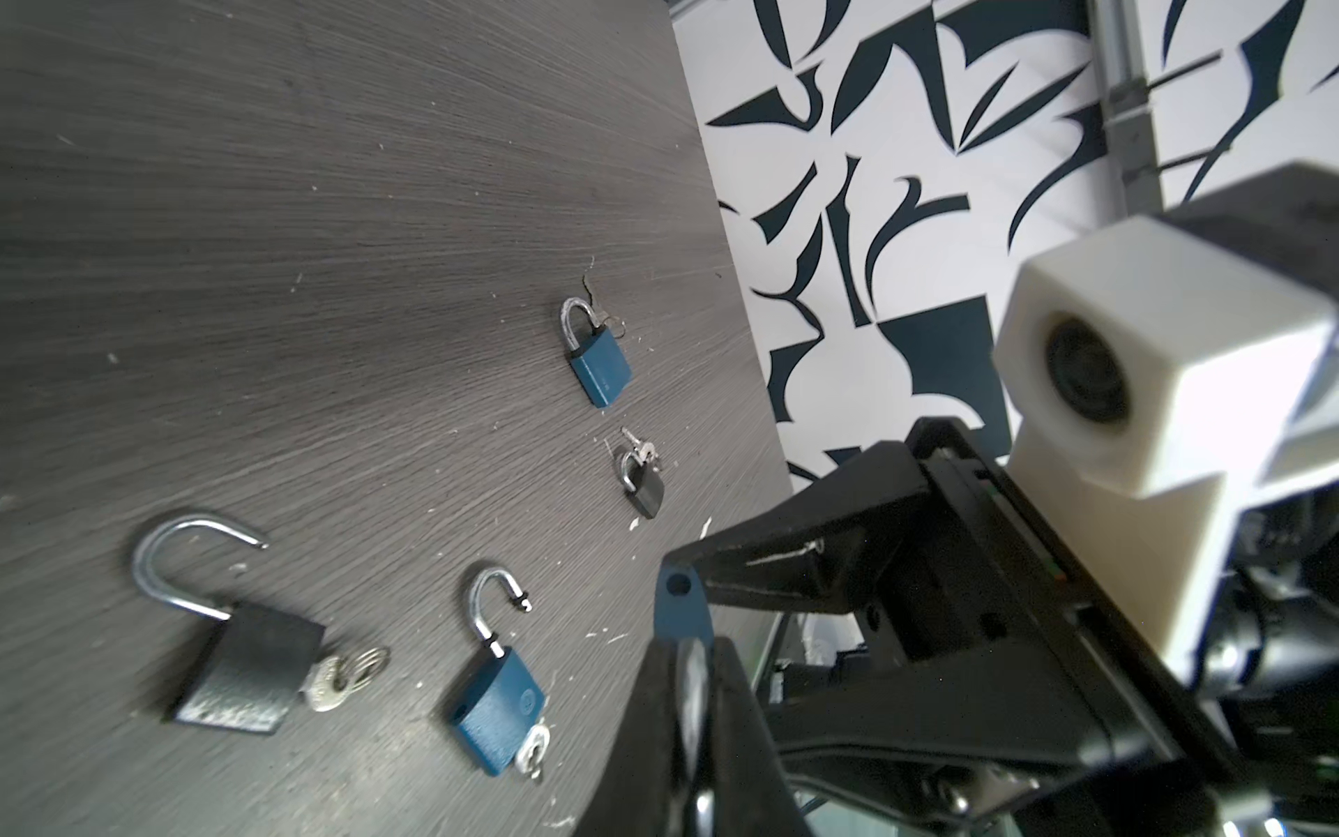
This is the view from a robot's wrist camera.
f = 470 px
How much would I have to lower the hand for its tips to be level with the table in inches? 6.3in.
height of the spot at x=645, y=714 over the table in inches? 6.7in.
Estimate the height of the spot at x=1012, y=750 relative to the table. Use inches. 8.5in.
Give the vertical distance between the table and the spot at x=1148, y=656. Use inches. 9.6in.
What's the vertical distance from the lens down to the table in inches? 8.5in.
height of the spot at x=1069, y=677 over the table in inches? 9.0in.
